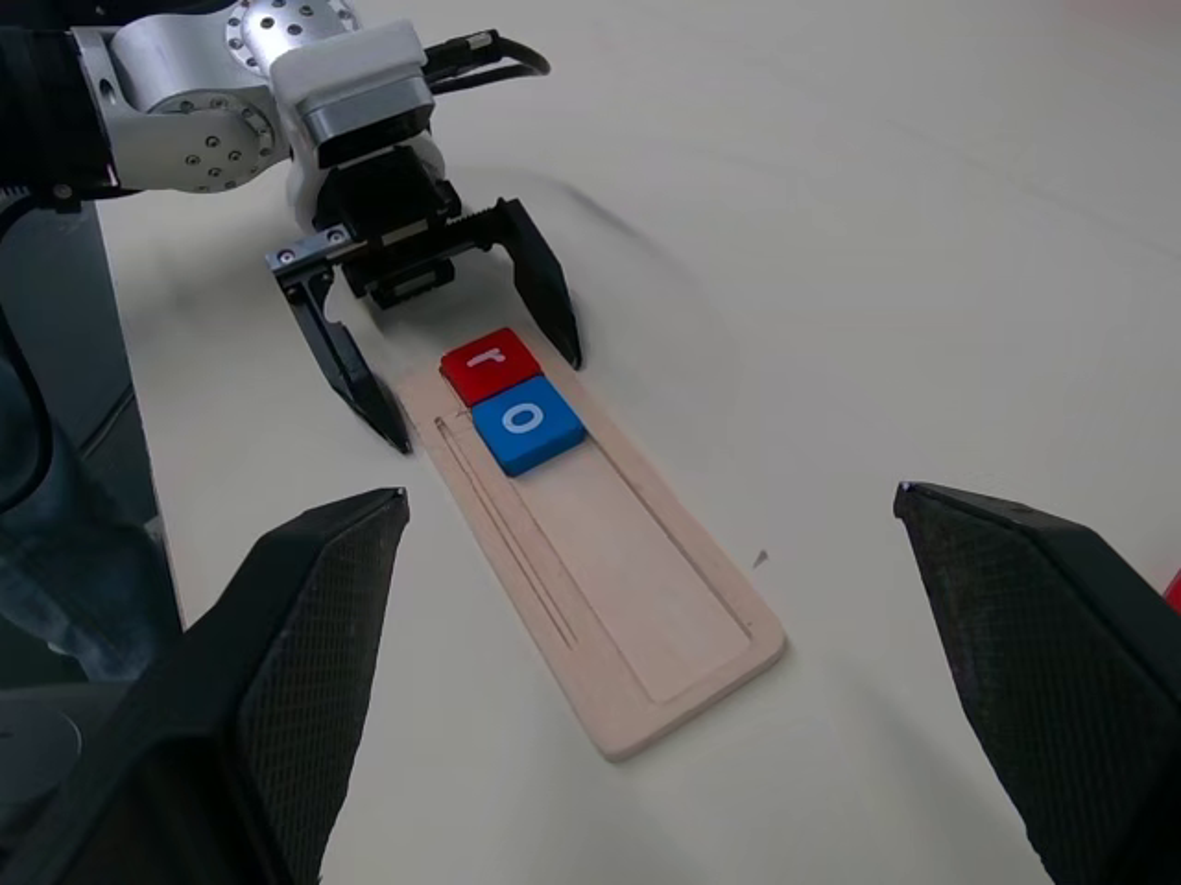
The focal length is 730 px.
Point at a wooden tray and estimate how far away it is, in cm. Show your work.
Location: (646, 622)
Opposite edges: (502, 579), (659, 478)
Span in pixels = √((659 - 502)² + (579 - 478)²) = 187 px
True span ≈ 6.0 cm
Distance = focal length × true span / span in pixels = 730 × 6.0 / 187 = 23.4 cm
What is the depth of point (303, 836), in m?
0.067
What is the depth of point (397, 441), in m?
0.263
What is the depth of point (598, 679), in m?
0.203
